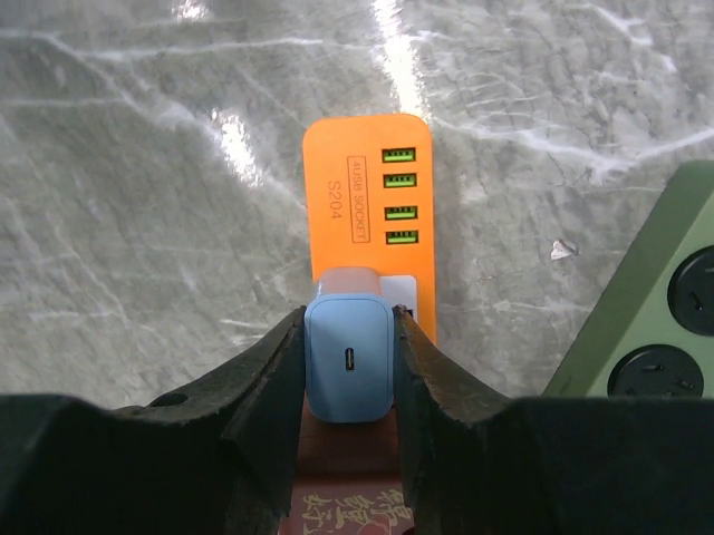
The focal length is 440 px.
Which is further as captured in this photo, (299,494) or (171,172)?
(171,172)

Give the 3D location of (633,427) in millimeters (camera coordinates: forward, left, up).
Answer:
(32, -20, -12)

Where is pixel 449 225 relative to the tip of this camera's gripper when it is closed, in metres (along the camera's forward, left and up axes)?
(0.051, -0.043, 0.036)

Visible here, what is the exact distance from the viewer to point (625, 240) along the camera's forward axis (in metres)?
0.195

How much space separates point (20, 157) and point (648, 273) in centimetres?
28.9

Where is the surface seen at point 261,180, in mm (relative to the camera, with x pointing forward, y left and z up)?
(202, 48, 39)

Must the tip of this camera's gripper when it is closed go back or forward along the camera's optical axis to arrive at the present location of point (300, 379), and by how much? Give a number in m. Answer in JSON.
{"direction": "back", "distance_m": 0.039}

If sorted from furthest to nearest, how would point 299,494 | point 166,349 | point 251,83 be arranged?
1. point 166,349
2. point 251,83
3. point 299,494

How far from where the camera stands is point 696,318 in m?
0.170

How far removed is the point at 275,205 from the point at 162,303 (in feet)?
0.254

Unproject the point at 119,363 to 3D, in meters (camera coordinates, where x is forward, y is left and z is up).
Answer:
(0.228, 0.128, -0.052)

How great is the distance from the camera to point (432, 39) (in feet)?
0.607

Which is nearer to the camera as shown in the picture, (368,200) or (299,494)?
(299,494)

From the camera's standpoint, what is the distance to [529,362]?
0.210 m

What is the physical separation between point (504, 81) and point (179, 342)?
0.648 ft

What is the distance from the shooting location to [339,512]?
109 mm

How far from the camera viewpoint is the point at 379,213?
0.550ft

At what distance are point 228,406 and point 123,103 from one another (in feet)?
0.612

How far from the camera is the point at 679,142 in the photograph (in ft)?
0.609

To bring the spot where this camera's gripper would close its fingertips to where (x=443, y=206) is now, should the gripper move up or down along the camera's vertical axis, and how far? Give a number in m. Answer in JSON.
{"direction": "up", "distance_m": 0.045}

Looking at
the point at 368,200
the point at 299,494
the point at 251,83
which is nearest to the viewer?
the point at 299,494

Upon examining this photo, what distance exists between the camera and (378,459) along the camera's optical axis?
0.394 feet

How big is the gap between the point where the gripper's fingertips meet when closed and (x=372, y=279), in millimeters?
17

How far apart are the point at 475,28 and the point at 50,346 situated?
259mm

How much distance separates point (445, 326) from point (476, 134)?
8.9 cm

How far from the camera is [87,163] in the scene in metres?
0.207

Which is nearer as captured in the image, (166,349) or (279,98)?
(279,98)
